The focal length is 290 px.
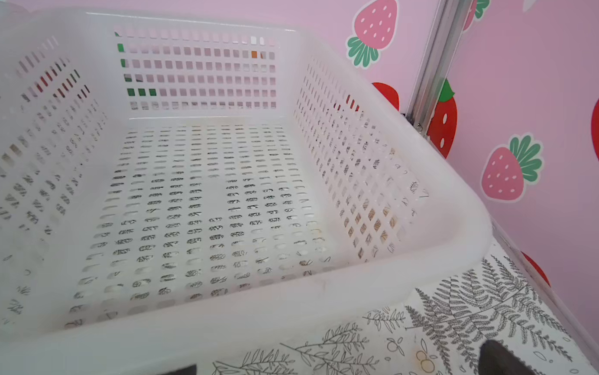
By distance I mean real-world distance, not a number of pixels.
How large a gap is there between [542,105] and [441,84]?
190mm

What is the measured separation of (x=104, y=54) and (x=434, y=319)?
15.48 inches

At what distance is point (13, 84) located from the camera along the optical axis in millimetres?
228

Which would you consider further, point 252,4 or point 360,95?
point 252,4

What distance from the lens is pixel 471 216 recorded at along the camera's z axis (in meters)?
0.128

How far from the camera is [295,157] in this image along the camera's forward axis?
332mm

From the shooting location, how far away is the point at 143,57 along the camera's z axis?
34.6 centimetres

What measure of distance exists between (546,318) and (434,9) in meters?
0.402

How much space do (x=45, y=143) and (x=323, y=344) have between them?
0.243 meters

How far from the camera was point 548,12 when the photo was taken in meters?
0.266

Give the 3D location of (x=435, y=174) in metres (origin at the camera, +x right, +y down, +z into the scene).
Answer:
(0.074, -0.007, 0.150)

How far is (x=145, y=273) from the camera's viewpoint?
0.706 ft

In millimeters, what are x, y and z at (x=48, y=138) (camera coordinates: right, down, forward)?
(-185, -34, 245)

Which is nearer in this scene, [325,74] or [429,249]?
[429,249]

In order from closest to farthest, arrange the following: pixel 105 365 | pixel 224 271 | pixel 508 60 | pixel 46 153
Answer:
pixel 105 365
pixel 224 271
pixel 46 153
pixel 508 60

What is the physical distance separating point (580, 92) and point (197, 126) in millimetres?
397

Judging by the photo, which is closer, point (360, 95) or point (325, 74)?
point (360, 95)

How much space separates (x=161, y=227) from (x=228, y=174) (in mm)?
80

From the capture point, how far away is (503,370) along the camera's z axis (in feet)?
0.240

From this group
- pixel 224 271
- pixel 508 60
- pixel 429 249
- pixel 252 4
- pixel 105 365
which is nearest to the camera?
pixel 105 365

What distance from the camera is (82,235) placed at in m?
0.238

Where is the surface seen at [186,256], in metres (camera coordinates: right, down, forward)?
(-0.081, 0.048, 0.227)

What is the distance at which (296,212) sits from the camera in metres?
0.268
